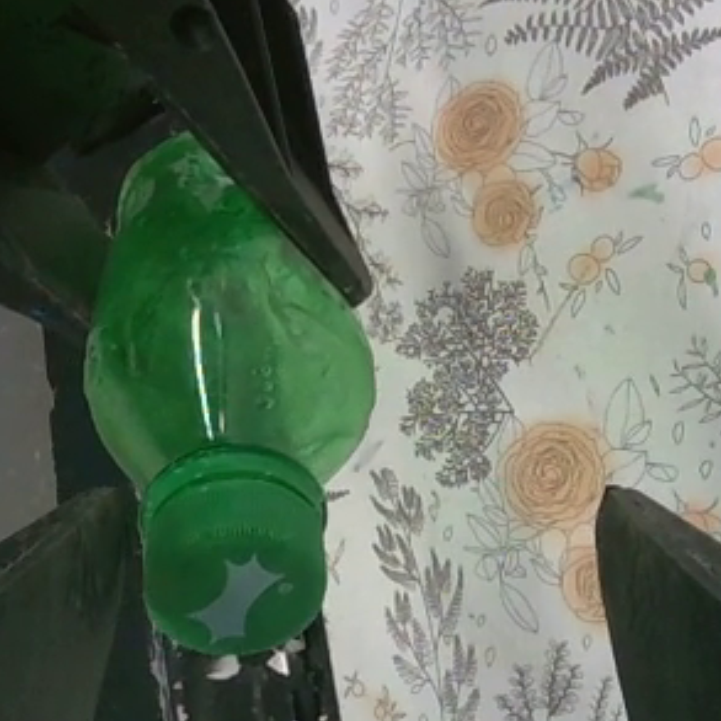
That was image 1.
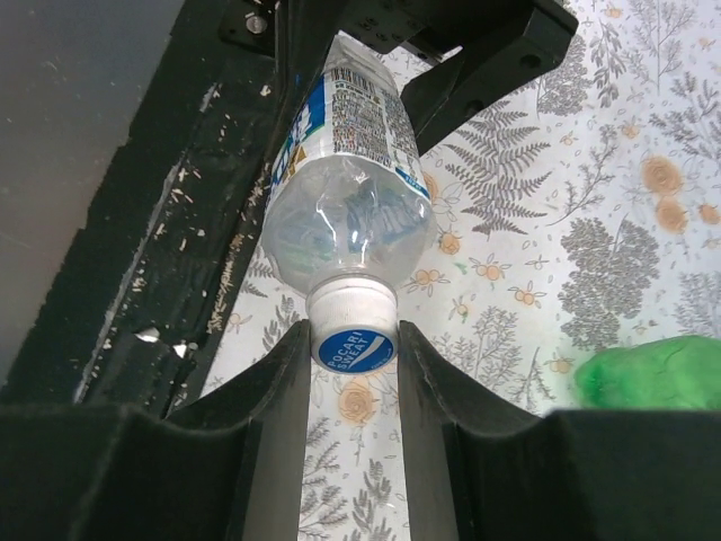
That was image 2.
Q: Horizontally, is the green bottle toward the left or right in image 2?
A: Right.
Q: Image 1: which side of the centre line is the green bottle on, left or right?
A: Left.
